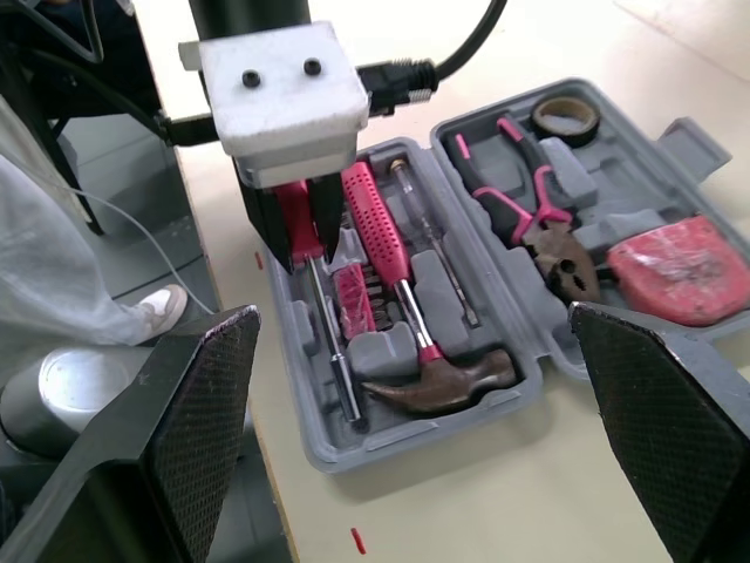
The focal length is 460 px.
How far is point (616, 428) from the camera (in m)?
0.085
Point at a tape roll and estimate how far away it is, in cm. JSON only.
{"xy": [560, 117], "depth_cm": 30.8}
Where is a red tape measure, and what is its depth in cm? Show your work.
Location: (680, 256)
Endpoints: (662, 227), (705, 325)
Apparent size = √((705 - 662)² + (325 - 227)²) = 107 px
Actual size ≈ 5.2 cm
Distance from the camera = focal length · actual size / apparent size = 460 · 5.2 / 107 = 22.4 cm
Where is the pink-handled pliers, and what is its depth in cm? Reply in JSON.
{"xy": [527, 218], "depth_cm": 25.7}
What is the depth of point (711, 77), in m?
0.347
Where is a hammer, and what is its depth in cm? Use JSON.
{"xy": [438, 378], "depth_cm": 22.3}
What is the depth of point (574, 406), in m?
0.233
